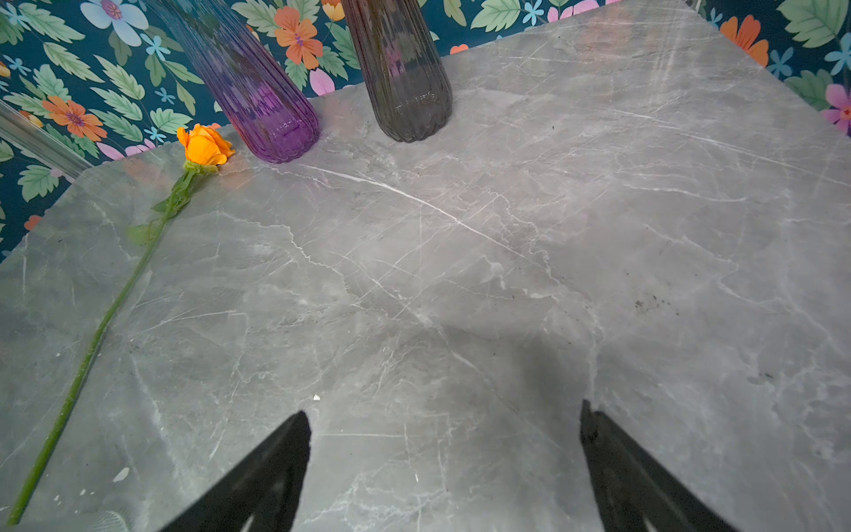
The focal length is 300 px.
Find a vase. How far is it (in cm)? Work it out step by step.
Location: (270, 113)
Edge pixels: (209, 89), (265, 50)
Size in the image = √((265 − 209)² + (89 − 50)²) = 68 px
Actual size ≈ 8.1 cm
Depth = focal length × actual size / size in the image = 300 × 8.1 / 68 = 35.7 cm
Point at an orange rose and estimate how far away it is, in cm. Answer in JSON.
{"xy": [208, 148], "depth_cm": 45.4}
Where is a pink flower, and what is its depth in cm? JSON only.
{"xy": [320, 80], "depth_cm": 54.2}
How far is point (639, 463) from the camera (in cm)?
6.8
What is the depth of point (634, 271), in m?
0.228
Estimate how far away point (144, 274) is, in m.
0.383
